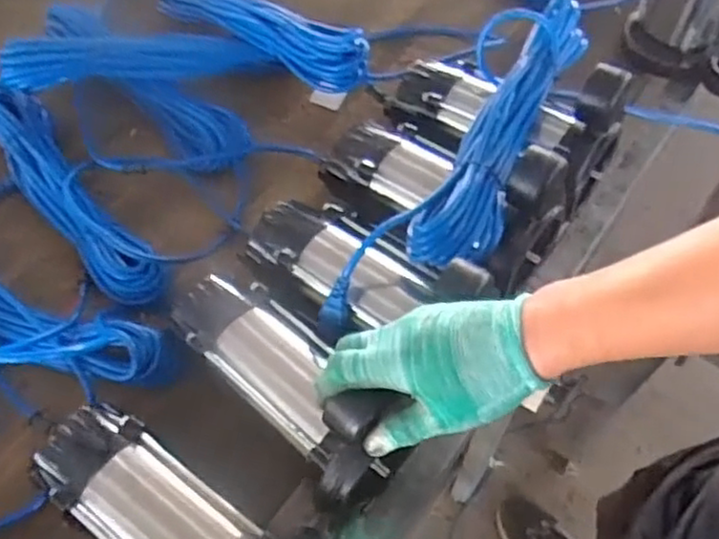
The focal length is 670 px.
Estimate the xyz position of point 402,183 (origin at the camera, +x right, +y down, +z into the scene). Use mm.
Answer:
(43, -88, 691)

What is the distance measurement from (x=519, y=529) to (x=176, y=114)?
100.9 centimetres

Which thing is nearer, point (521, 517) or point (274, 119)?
point (274, 119)

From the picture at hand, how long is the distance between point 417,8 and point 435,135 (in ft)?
0.932

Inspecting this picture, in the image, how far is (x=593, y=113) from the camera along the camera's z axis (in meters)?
0.655

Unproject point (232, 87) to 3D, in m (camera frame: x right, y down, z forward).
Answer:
(-0.160, -0.227, 0.840)

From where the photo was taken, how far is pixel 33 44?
756 millimetres

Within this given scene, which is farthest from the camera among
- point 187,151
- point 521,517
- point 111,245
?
point 521,517

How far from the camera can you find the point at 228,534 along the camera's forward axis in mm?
503

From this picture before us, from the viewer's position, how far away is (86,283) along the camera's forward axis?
26.50 inches

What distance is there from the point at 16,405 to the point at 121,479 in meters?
0.157

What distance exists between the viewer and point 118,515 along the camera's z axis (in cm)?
50.5

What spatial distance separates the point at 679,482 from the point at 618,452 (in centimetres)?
103.7

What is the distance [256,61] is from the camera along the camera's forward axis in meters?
0.829

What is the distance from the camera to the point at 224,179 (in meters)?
0.764

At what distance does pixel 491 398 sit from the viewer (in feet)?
1.396

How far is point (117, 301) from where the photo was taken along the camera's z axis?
659 millimetres

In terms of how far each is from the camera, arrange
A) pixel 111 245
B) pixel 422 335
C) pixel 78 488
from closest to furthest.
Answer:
pixel 422 335 < pixel 78 488 < pixel 111 245

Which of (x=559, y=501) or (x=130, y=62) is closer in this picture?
(x=130, y=62)

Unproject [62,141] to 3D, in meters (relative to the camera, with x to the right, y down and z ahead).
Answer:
(-0.369, -0.158, 0.823)

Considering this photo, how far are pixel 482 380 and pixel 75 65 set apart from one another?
62.1 cm

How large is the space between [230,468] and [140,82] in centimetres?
47.9

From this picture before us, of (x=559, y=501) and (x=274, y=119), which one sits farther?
(x=559, y=501)
